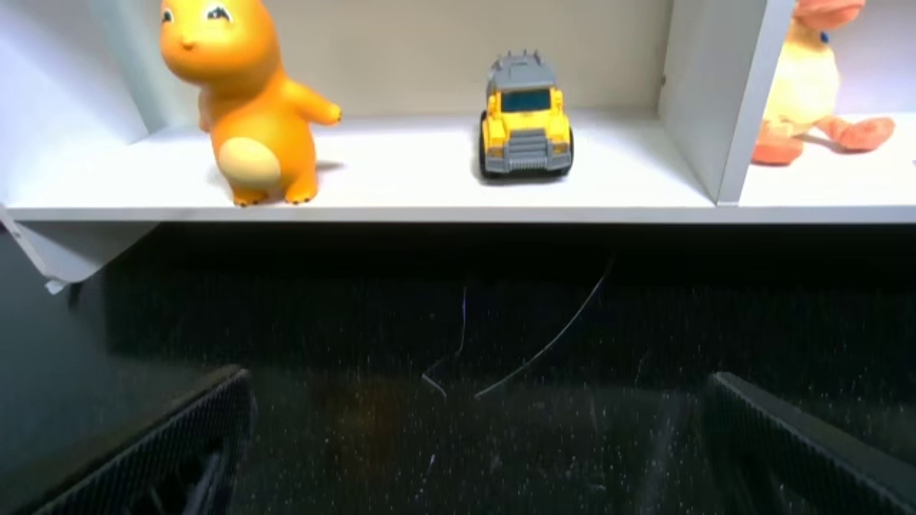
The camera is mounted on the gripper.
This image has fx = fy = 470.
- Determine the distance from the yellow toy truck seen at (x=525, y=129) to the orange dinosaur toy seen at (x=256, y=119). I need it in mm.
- 171 millimeters
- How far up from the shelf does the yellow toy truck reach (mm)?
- 68 millimeters
